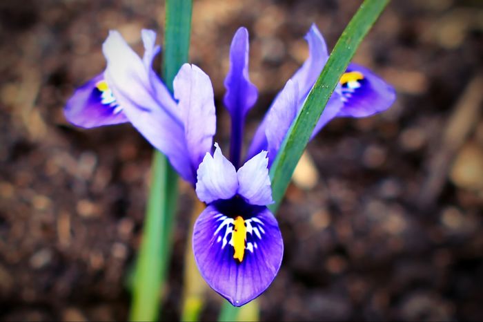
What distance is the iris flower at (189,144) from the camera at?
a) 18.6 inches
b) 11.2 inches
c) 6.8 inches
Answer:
c
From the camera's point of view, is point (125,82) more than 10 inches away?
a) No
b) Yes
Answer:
a
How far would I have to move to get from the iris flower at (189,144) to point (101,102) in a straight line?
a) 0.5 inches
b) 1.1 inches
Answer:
b
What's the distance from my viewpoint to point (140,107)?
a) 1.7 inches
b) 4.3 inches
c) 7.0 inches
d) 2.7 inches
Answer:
c
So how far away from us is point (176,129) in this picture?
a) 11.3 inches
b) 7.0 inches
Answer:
b
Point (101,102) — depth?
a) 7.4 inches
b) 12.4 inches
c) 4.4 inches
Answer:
a
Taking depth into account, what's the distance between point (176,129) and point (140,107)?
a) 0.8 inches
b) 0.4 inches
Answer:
b
